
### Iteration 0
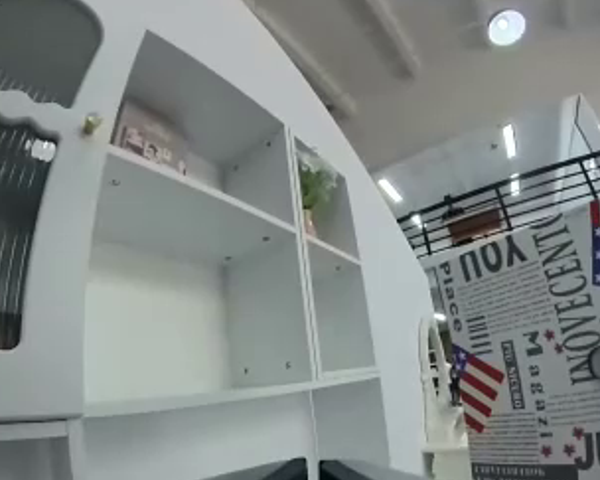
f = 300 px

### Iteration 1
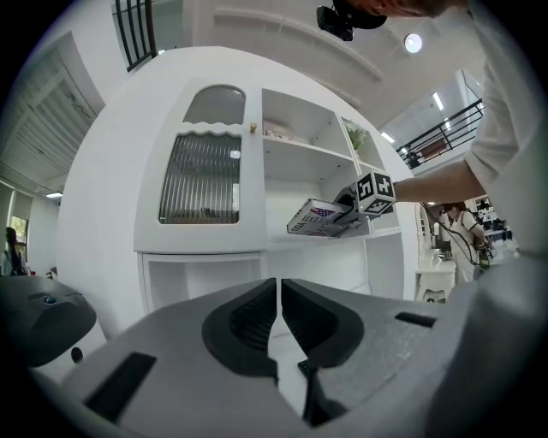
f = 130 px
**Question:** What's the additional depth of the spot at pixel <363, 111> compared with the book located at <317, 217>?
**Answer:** About 3162 millimeters

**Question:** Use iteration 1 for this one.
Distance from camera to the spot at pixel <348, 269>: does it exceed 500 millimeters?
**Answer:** Yes

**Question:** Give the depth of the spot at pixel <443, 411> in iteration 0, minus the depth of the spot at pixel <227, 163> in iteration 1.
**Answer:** 1364 millimeters

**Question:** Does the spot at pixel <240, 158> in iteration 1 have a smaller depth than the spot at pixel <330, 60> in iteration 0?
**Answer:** Yes

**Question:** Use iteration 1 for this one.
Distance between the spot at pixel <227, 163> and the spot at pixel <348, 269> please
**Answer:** About 755 millimeters

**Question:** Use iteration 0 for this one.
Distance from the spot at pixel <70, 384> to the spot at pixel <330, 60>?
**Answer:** About 6065 millimeters

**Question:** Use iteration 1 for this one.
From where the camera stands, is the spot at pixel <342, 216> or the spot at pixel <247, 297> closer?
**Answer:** The spot at pixel <247, 297>

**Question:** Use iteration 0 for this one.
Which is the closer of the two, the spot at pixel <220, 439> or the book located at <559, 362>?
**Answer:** The book located at <559, 362>

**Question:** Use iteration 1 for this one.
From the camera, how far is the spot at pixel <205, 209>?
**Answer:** About 257 millimeters

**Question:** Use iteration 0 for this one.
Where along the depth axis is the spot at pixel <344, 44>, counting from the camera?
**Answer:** About 5020 millimeters

